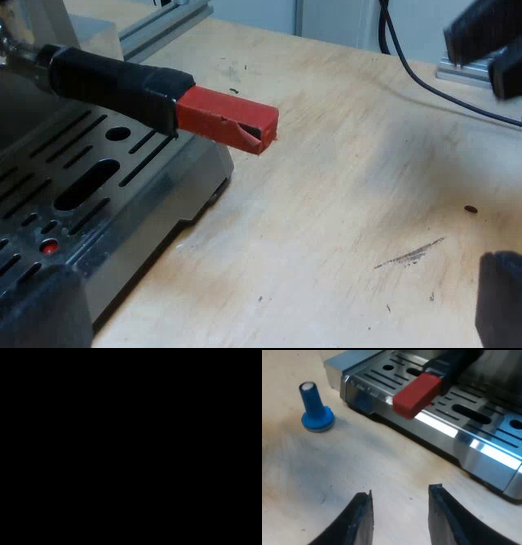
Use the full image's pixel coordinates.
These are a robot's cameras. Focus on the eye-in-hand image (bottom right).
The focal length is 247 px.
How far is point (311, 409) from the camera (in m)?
0.378
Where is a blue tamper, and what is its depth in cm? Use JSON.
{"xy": [317, 411], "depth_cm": 38.3}
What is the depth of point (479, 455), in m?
0.300
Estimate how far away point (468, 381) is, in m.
0.389
